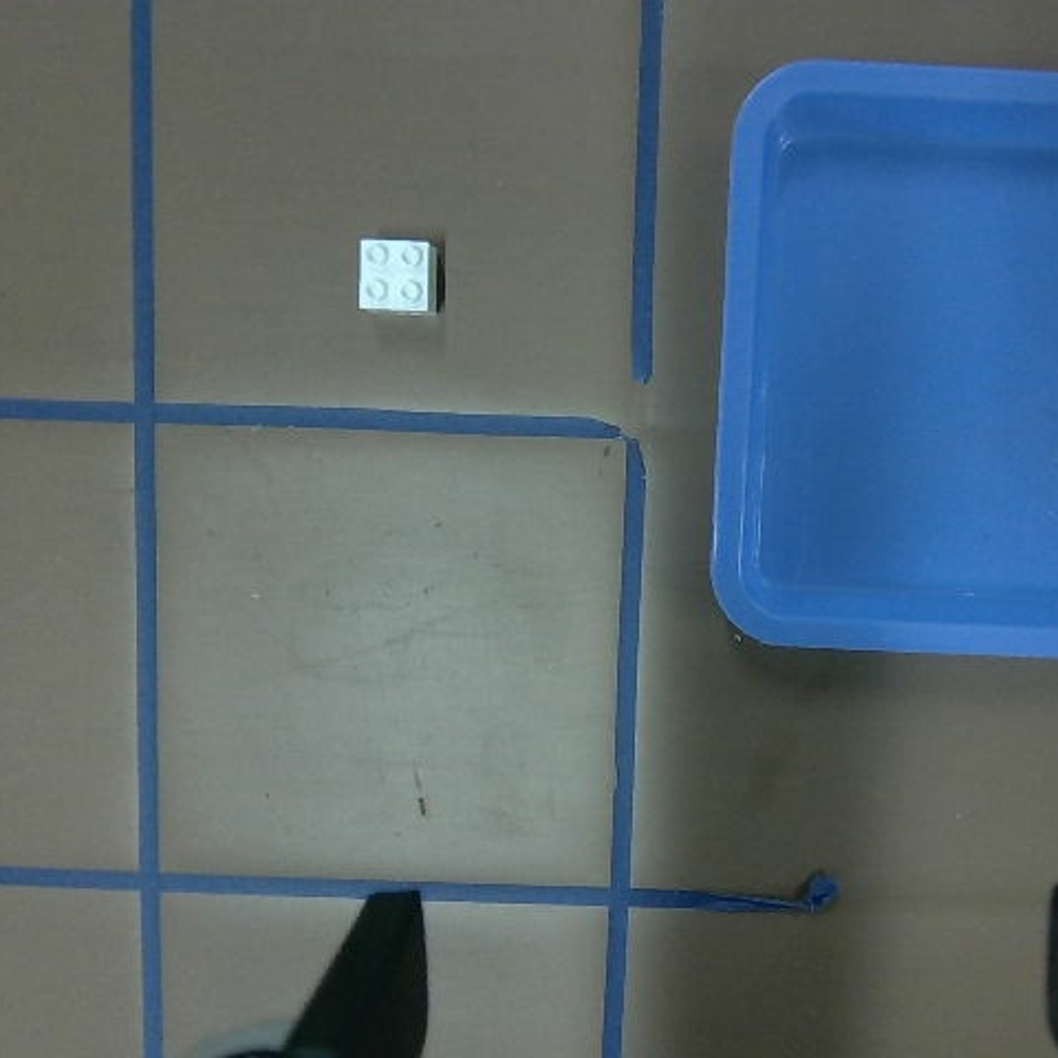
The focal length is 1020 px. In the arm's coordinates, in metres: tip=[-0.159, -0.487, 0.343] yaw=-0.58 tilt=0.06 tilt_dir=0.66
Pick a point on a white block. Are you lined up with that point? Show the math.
White block: at (395, 265)
Spot straight below the gripper: (681, 605)
Error right in the picture ≈ -0.130 m
Error up in the picture ≈ 0.166 m
Picture right, in the arm's axes = (cos(yaw), sin(yaw)) = (cos(-0.58), sin(-0.58)) = (0.836, -0.548)
Picture up, in the arm's axes = (-sin(yaw), cos(yaw)) = (0.548, 0.836)
Move = error right × picture right + error up × picture up = -0.130 × (0.836, -0.548) + 0.166 × (0.548, 0.836) = (-0.018, 0.210) m
Target = tip + move = (-0.159, -0.487) + (-0.018, 0.210) = (-0.177, -0.277) m
Length of the move = √((-0.018)² + 0.210²) = 0.211 m
Lined up (within 0.02 m)? 0.211 ≥ 0.02, so no
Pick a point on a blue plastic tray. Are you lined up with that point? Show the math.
Blue plastic tray: at (1041, 380)
Spot straight below the gripper: (681, 605)
Error right in the picture ≈ 0.179 m
Error up in the picture ≈ 0.109 m
Picture right, in the arm's axes = (cos(yaw), sin(yaw)) = (cos(-0.58), sin(-0.58)) = (0.836, -0.548)
Picture up, in the arm's axes = (-sin(yaw), cos(yaw)) = (0.548, 0.836)
Move = error right × picture right + error up × picture up = 0.179 × (0.836, -0.548) + 0.109 × (0.548, 0.836) = (0.209, -0.007) m
Target = tip + move = (-0.159, -0.487) + (0.209, -0.007) = (0.050, -0.494) m
Length of the move = √(0.209² + (-0.007)²) = 0.209 m
Lined up (within 0.02 m)? 0.209 ≥ 0.02, so no
